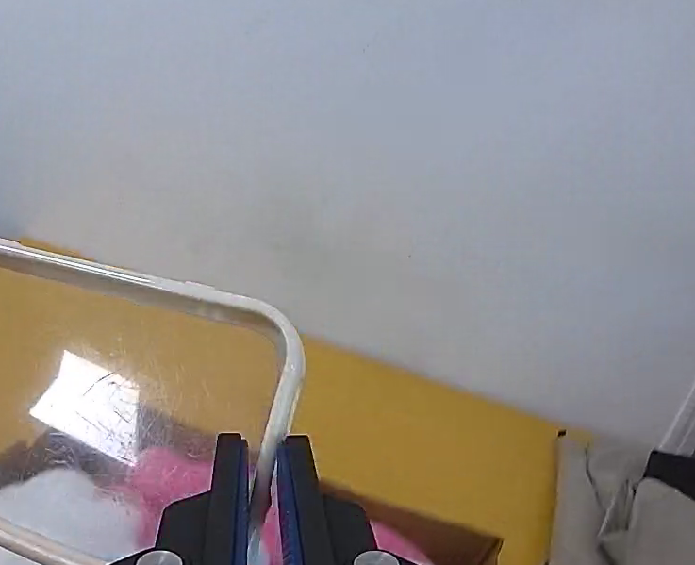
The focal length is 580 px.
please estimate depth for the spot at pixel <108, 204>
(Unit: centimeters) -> Around 99.5 centimeters.
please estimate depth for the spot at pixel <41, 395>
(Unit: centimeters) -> Around 13.8 centimeters.
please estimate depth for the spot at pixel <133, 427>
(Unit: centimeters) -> Around 13.7 centimeters.
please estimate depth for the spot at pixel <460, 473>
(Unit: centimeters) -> Around 74.3 centimeters.
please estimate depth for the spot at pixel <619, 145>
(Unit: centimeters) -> Around 79.0 centimeters.
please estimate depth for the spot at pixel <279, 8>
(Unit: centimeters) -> Around 82.9 centimeters.
